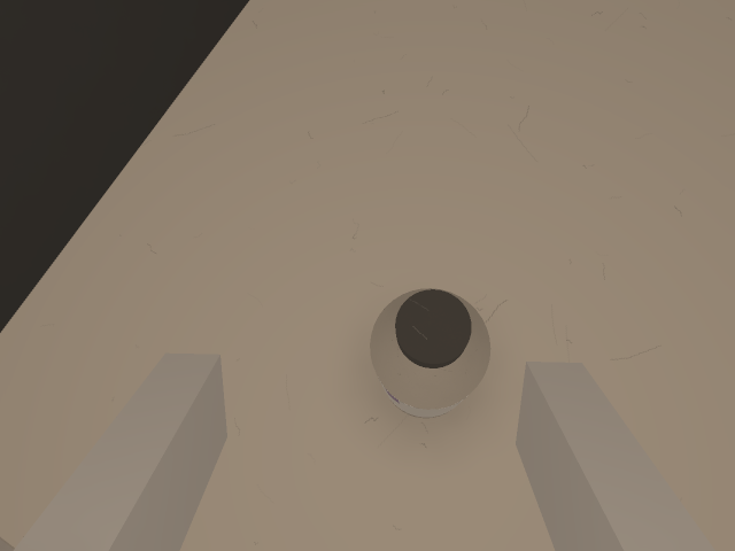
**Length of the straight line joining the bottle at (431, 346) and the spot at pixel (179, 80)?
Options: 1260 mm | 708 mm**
708 mm

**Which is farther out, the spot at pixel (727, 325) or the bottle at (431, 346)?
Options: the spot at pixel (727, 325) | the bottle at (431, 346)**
the spot at pixel (727, 325)

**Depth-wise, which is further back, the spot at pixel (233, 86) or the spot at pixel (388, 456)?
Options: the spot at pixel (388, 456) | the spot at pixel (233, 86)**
the spot at pixel (233, 86)

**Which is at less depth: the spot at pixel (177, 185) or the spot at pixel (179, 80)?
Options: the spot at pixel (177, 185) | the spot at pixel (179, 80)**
the spot at pixel (177, 185)

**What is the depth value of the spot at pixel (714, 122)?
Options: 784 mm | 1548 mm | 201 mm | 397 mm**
397 mm

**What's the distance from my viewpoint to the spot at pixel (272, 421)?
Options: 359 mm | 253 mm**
359 mm

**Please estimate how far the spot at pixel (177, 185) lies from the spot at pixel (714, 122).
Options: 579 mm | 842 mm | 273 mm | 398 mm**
398 mm

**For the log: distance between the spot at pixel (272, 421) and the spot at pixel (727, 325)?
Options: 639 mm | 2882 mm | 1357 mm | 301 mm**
301 mm

